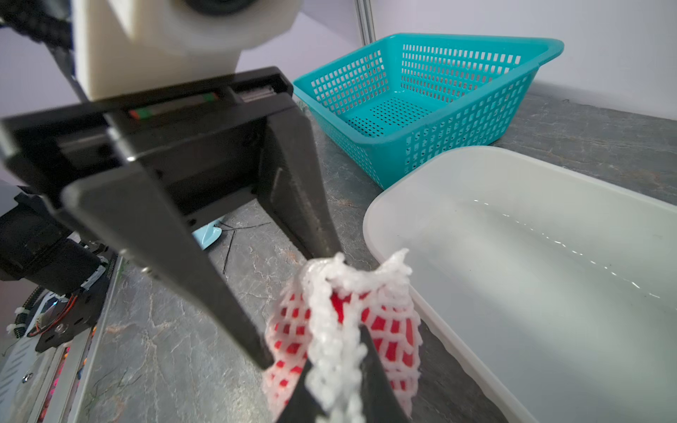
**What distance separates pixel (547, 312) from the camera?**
18.1 cm

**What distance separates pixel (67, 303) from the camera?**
33.9 cm

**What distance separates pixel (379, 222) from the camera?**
22.5 cm

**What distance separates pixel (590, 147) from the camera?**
28.2 cm

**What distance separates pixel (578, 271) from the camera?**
18.8 cm

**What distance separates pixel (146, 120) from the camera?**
8.1 cm

